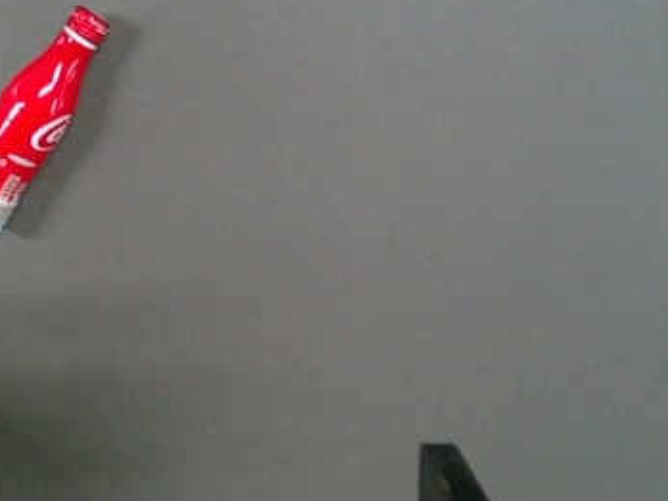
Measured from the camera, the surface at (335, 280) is 60.2 centimeters away.
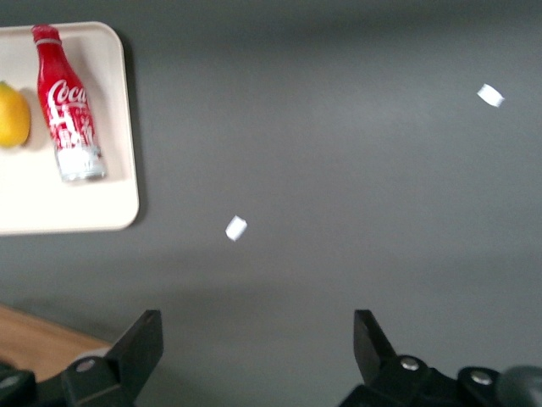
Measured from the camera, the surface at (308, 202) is 44.9 centimeters away.
